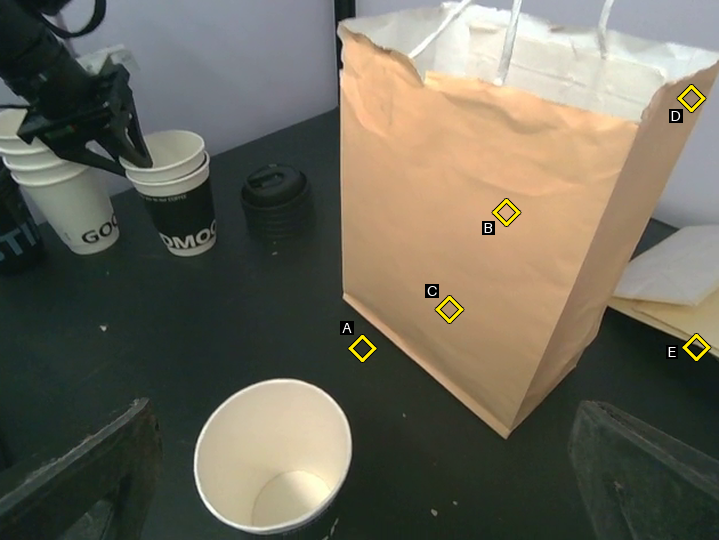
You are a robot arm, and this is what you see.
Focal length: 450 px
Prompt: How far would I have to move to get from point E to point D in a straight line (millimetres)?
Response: 295

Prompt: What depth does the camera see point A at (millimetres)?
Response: 434

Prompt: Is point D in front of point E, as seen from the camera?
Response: Yes.

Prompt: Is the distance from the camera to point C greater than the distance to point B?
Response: Yes.

